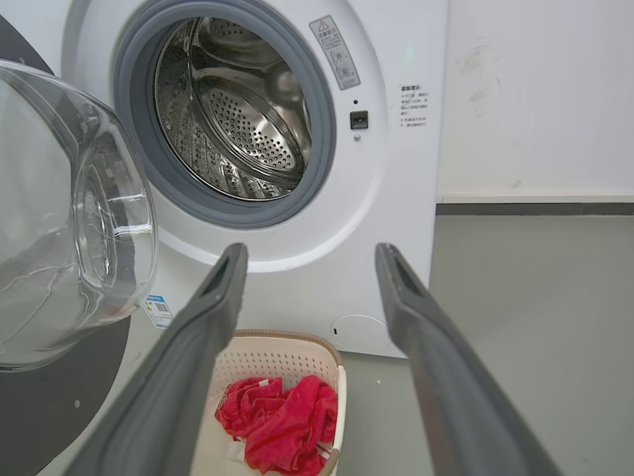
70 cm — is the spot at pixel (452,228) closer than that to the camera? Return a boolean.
false
